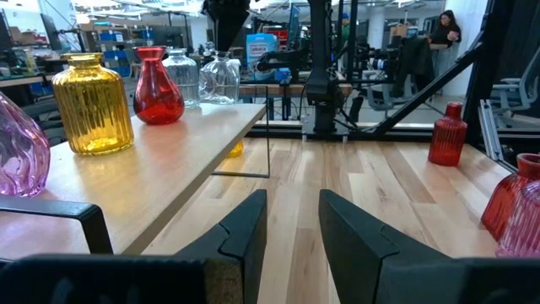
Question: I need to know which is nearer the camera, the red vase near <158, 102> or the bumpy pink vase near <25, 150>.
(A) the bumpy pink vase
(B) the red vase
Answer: A

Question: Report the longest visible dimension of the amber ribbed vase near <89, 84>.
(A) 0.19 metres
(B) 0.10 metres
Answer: B

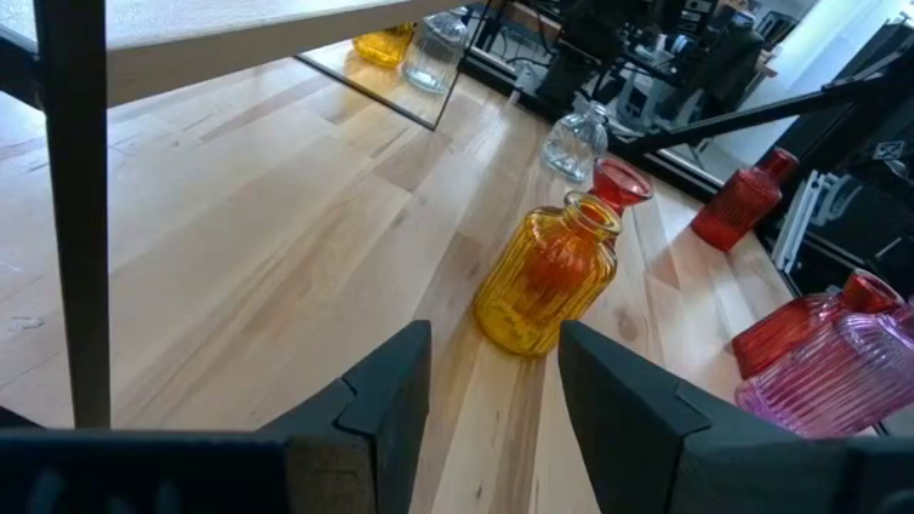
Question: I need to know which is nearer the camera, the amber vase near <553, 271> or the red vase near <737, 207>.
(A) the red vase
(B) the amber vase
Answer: B

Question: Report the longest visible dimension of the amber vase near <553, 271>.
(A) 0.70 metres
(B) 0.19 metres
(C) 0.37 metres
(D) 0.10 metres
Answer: D

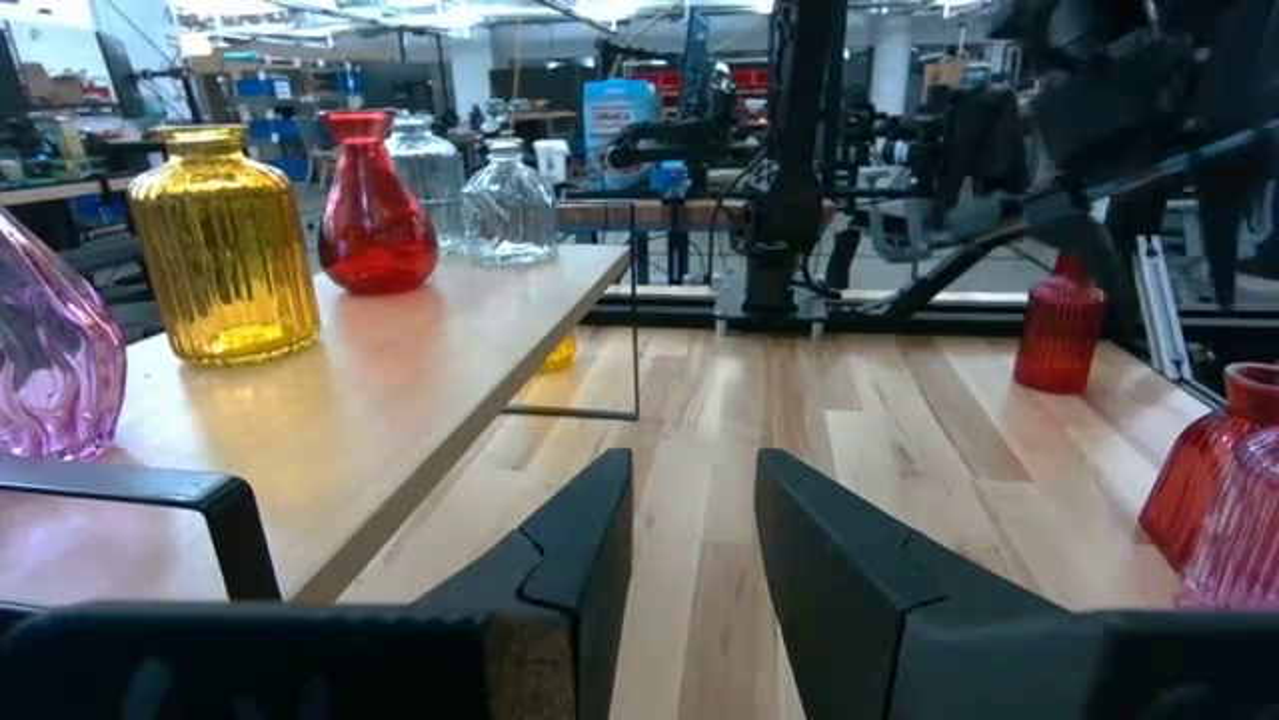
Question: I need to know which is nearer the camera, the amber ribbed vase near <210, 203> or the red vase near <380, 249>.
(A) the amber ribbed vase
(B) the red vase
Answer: A

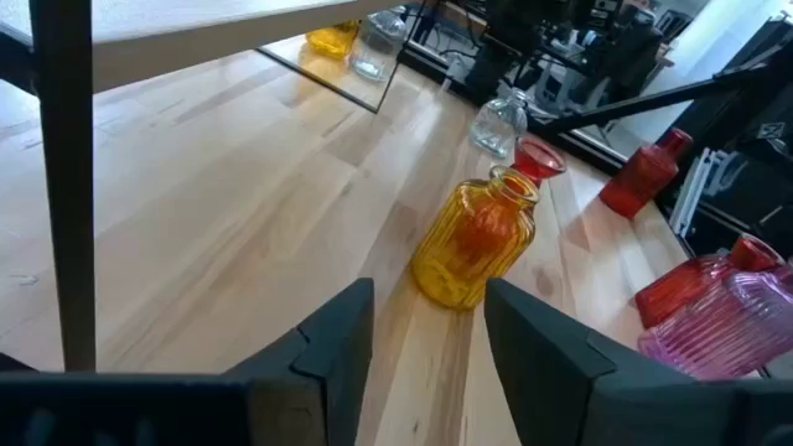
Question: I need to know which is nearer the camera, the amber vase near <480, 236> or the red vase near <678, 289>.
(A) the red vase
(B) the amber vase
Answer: B

